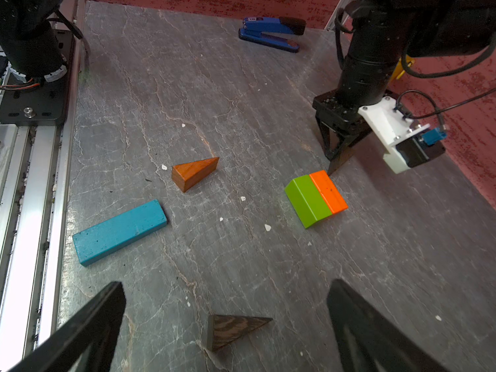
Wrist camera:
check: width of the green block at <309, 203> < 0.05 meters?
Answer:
yes
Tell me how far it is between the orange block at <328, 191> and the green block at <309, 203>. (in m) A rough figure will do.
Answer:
0.04 meters
